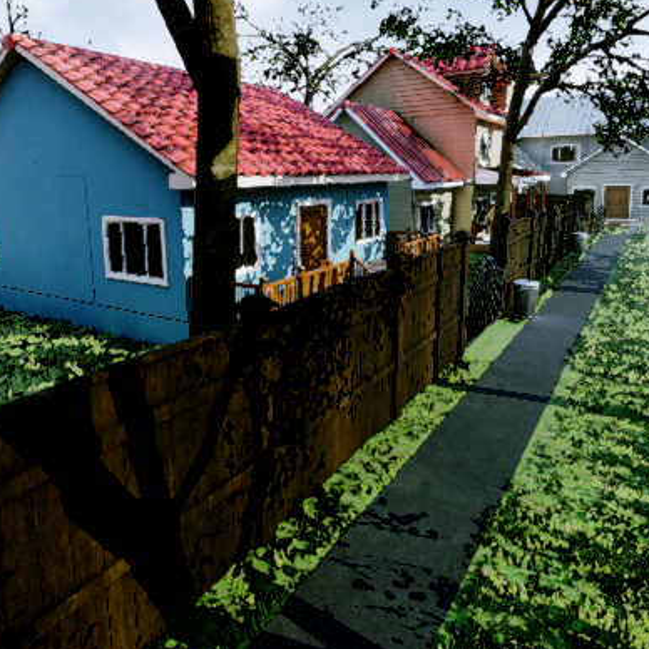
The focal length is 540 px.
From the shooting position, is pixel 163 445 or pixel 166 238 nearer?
pixel 163 445

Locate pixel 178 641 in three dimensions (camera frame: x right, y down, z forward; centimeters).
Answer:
(-124, 261, 466)

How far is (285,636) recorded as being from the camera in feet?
15.7

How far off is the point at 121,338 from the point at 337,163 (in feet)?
24.3

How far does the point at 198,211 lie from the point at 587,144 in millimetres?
41250

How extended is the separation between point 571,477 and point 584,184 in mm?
35663

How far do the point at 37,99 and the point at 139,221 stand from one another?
14.3ft

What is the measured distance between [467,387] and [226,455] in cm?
610

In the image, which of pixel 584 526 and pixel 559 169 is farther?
pixel 559 169

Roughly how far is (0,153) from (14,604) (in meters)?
13.2

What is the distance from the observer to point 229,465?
5.12m

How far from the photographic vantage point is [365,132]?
21509 millimetres

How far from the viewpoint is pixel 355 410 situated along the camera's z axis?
737 centimetres

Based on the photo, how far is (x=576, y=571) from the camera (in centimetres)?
566

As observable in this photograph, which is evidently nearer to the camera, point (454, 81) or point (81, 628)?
point (81, 628)

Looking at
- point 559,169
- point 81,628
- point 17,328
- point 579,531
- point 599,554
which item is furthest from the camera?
point 559,169

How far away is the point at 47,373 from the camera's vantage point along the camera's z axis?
32.7 ft

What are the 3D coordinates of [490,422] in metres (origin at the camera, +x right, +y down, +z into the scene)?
(2.53, 1.46, 8.71)

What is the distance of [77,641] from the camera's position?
387cm

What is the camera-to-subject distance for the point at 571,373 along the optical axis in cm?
1080

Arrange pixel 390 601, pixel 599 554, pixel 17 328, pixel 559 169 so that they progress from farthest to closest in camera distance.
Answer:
pixel 559 169 > pixel 17 328 > pixel 599 554 > pixel 390 601

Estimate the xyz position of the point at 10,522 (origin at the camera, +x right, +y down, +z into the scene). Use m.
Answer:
(-1.92, 1.20, 3.26)

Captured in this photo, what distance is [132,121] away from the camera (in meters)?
10.1
